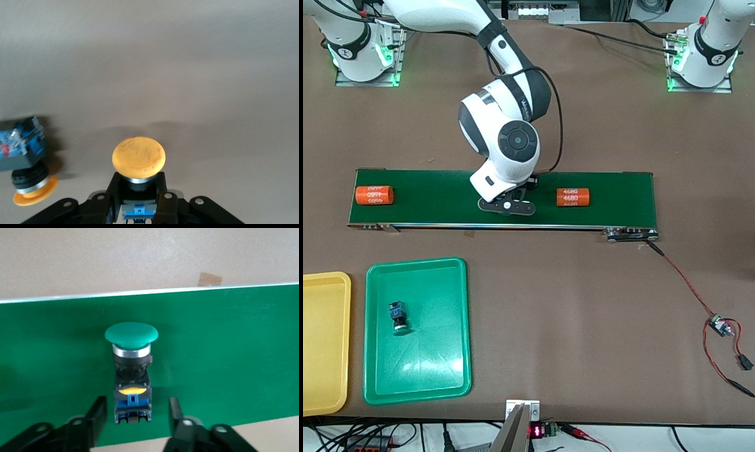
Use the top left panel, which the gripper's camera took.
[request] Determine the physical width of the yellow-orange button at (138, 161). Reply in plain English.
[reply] 4.0cm or so.
